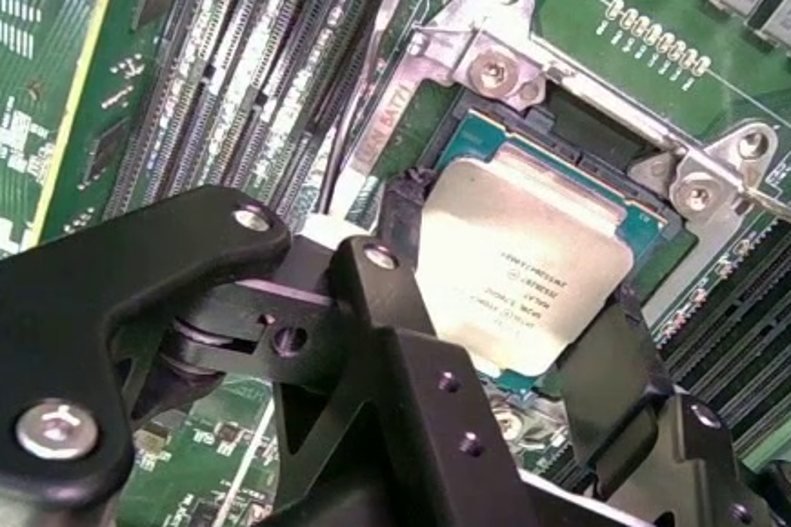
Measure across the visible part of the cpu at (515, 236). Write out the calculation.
Actual size ~ 4.5 cm
Edges: (434, 166), (600, 309)
Apparent size = sqrt((600 - 434)**2 + (309 - 166)**2) = 219 px
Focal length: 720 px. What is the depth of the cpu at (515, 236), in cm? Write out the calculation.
Depth = focal length * actual size / apparent size = 720 * 4.5 / 219 = 14.8 cm
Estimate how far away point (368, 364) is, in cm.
9.0
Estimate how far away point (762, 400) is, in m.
0.17
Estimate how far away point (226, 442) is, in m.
0.19
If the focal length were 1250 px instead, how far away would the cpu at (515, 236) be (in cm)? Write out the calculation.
Depth = focal length * actual size / apparent size = 1250 * 4.5 / 219 = 25.7 cm
